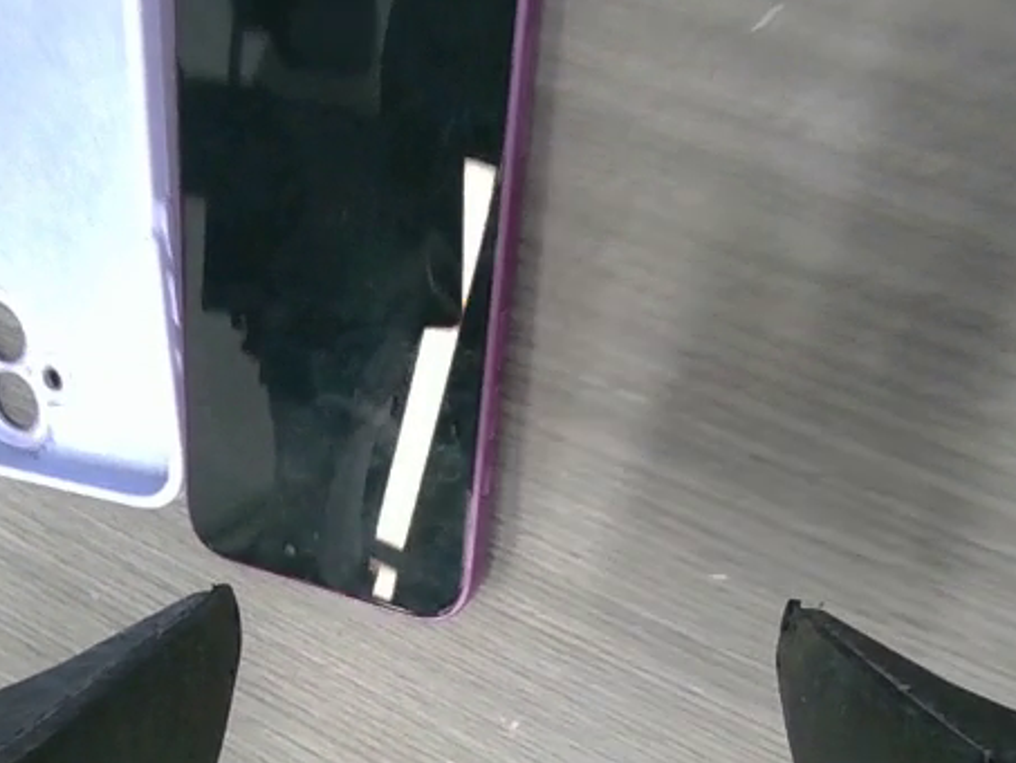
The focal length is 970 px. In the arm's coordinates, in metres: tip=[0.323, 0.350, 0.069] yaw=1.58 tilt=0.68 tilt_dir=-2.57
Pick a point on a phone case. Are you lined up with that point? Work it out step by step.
Phone case: pixel (23, 63)
Going straight down, the gripper lands at: (604, 529)
Offset right in the image: about -0.129 m
Offset up in the image: about 0.090 m
Image right, in the arm's axes = (cos(yaw), sin(yaw)) = (cos(1.58), sin(1.58)) = (-0.009, 1.000)
Image up, in the arm's axes = (-sin(yaw), cos(yaw)) = (-1.000, -0.009)
Move = offset right * image right + offset up * image up = -0.129 * (-0.009, 1.000) + 0.090 * (-1.000, -0.009) = (-0.089, -0.130) m
Goal = tip + move = (0.323, 0.350) + (-0.089, -0.130) = (0.234, 0.220) m
Length of the move = sqrt((-0.089)^2 + (-0.130)^2) = 0.158 m
Lined up (within 0.02 m)? 0.158 >= 0.02, so no
